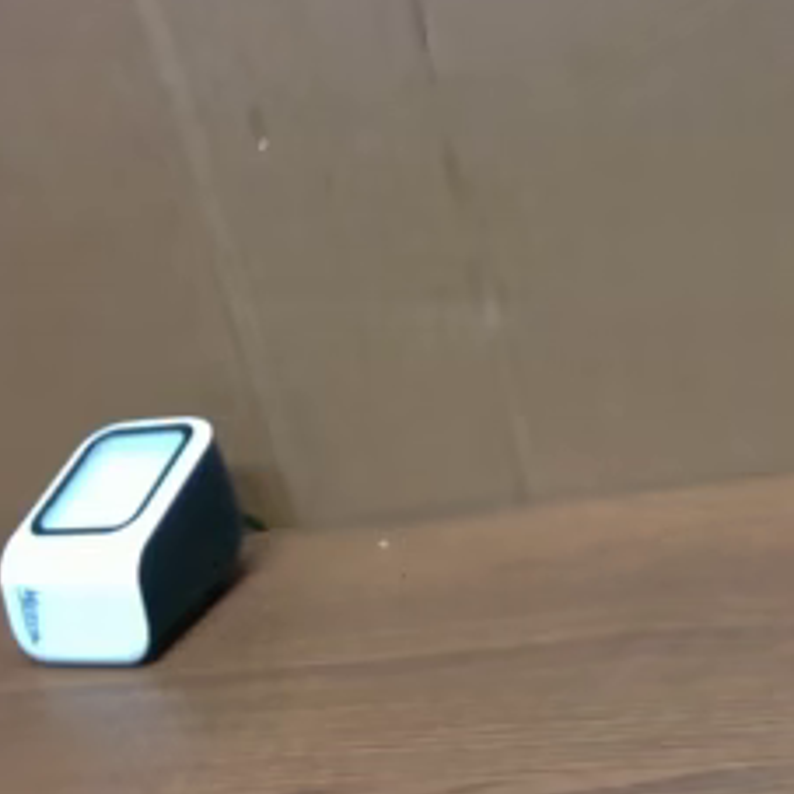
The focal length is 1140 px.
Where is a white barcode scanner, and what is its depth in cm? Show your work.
Position in the image: (117, 564)
Endpoints: (28, 655), (216, 447)
Size in pixels = √((216 - 28)² + (655 - 447)²) = 280 px
Real size ≈ 14.3 cm
Depth = focal length × real size / size in pixels = 1140 × 14.3 / 280 = 58.2 cm
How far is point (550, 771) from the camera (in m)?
0.426
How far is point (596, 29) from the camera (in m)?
0.544
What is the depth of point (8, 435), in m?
0.720
